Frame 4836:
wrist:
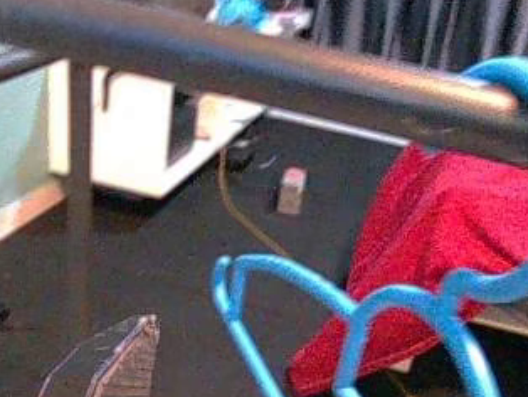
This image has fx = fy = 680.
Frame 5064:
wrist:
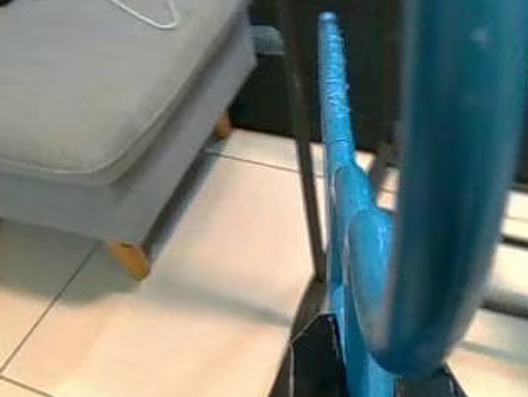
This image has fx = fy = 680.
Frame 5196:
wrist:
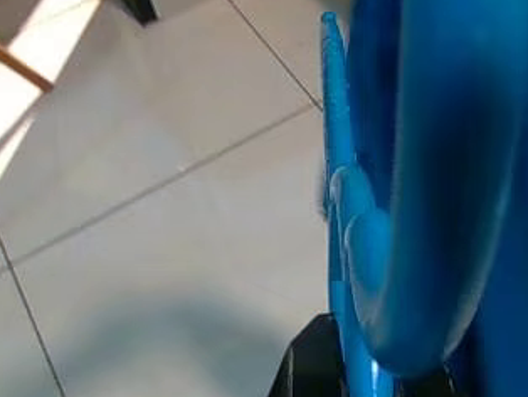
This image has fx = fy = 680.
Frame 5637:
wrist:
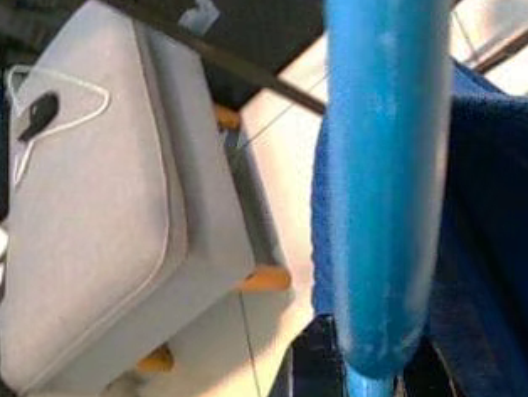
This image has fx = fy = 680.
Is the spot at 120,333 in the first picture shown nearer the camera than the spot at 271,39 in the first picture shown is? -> yes
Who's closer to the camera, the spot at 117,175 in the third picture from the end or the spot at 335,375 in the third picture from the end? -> the spot at 335,375 in the third picture from the end
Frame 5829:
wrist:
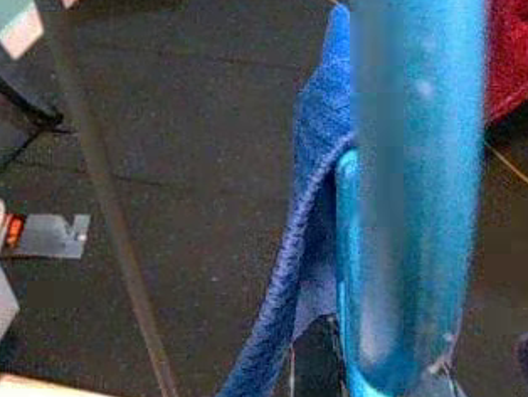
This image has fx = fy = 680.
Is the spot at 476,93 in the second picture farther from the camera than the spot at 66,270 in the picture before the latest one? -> no
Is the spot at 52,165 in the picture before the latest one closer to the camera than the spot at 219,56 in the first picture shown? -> no
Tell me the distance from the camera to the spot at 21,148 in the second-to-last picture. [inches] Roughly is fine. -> 46 inches
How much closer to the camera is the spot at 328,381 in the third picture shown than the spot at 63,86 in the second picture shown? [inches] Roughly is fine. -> 34 inches
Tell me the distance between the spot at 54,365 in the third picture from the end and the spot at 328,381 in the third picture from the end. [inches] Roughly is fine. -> 39 inches
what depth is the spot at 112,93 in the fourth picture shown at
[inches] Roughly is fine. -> 39 inches
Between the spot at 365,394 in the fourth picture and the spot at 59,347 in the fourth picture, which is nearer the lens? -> the spot at 365,394 in the fourth picture
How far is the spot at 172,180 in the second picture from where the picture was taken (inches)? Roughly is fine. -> 42 inches
